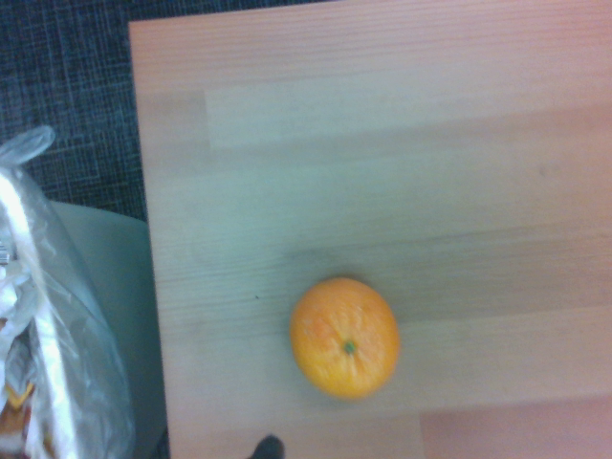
Comparing how far point [478, 429] and point [33, 100] are from the camera, the nearer is point [478, 429].
Point [489, 17] lies at roughly 0.32m from the camera.
The range from the camera to point [583, 98] is 0.32m.
